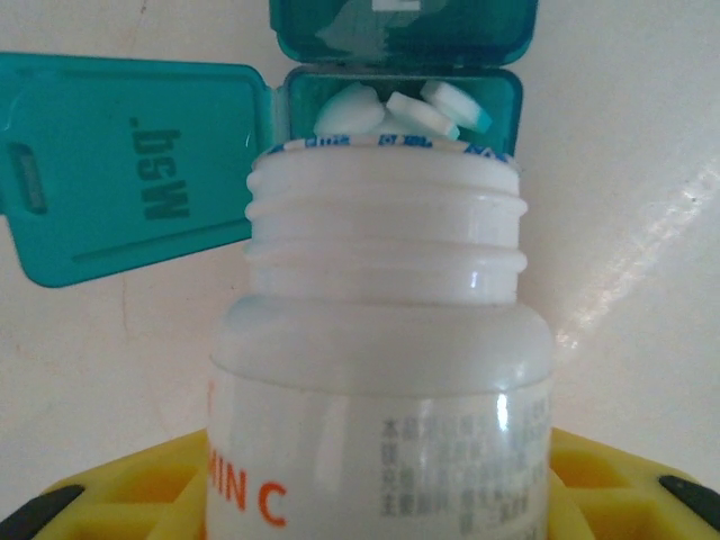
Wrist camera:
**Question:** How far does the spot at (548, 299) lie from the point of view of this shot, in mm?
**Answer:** 99 millimetres.

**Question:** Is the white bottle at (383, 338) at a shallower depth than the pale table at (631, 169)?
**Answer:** Yes.

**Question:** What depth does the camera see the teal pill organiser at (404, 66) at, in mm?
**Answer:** 69 millimetres.

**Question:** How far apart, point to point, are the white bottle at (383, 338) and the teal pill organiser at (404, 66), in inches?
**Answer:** 1.8 inches.

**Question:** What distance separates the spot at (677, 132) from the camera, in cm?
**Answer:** 8.2 centimetres.

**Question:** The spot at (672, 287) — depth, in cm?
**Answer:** 9.2 centimetres.

